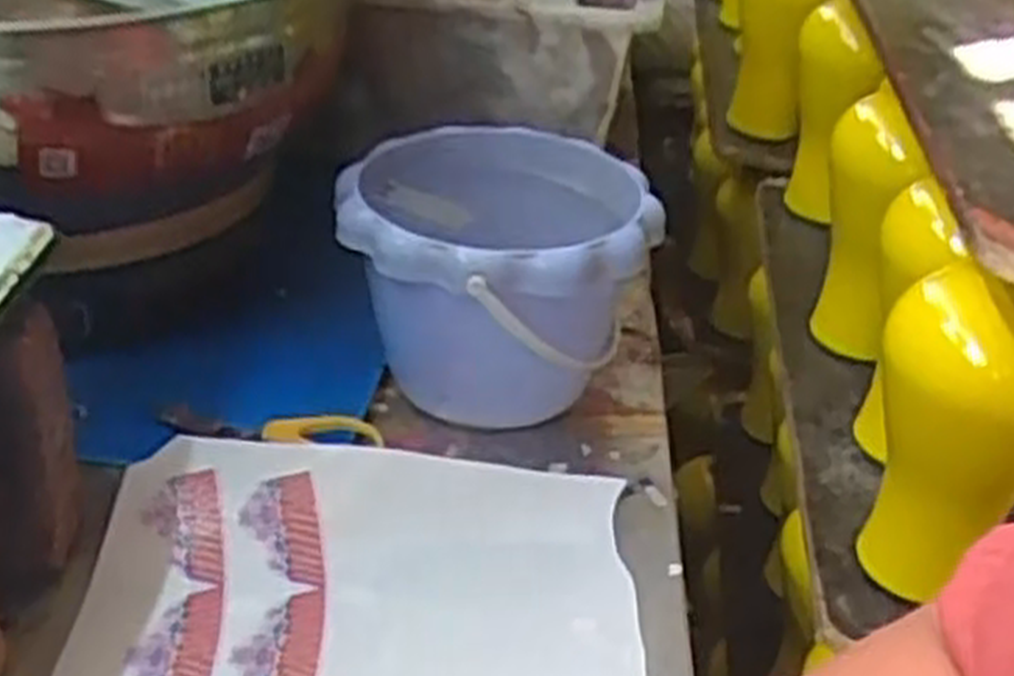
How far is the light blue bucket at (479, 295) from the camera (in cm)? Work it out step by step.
Endpoints: (336, 236), (664, 236)
True span ≈ 17.1 cm
Apparent span = 664 − 336 = 328 px
Focal length ≈ 1230 px
Distance = focal length × true span / apparent span = 1230 × 17.1 / 328 = 64.1 cm
